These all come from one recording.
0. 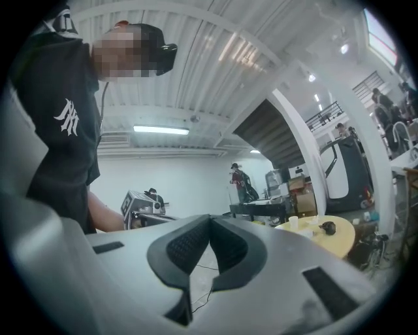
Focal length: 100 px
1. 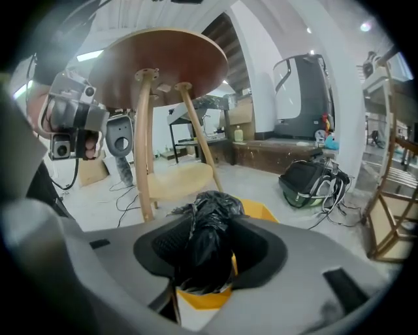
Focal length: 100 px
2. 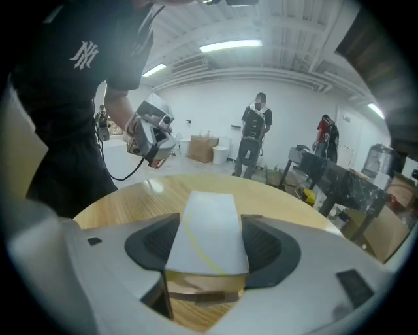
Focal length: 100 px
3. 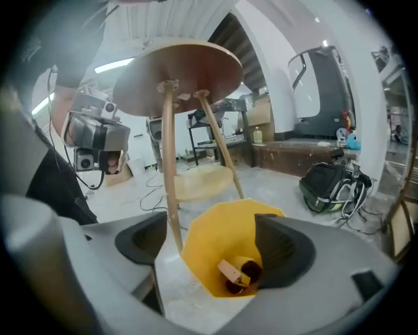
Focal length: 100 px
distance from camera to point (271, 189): 0.70 metres
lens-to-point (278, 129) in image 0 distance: 2.19 metres
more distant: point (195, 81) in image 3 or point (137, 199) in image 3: point (137, 199) in image 3
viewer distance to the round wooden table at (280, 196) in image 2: 0.25 metres
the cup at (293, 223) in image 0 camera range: 0.59 metres
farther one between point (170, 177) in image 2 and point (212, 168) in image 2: point (212, 168) in image 2
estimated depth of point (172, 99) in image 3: 0.41 metres
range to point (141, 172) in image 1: 0.26 metres
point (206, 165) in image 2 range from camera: 2.49 metres
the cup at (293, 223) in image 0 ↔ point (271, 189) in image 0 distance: 1.98 metres
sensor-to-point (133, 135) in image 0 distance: 2.21 metres
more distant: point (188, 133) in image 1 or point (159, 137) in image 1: point (188, 133) in image 1
